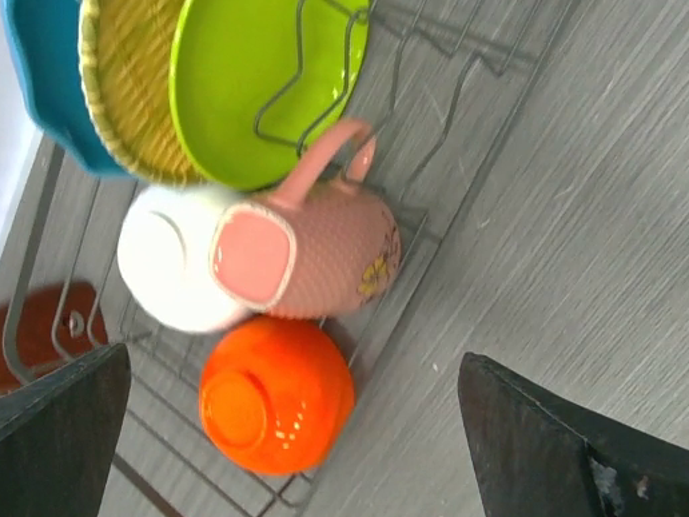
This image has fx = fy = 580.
left or right of the gripper, the glossy orange bowl at [275, 382]? -> The glossy orange bowl at [275, 382] is positioned to the gripper's left.
Looking down from my wrist, is the lime-green plate at [237, 32] off to my left? Reply YES or NO. -> YES
How far is the pinkish mug at [307, 239] from the end of the gripper fingers? -> The Euclidean distance from the gripper fingertips to the pinkish mug at [307, 239] is 138mm.
What forward distance along the tool axis separates the fingertips from the lime-green plate at [237, 32]? -> The fingertips would draw even with the lime-green plate at [237, 32] after a forward move of 202mm.
How far does the camera sit from the glossy orange bowl at [275, 382]? -> The camera sees the glossy orange bowl at [275, 382] at a depth of 350mm.
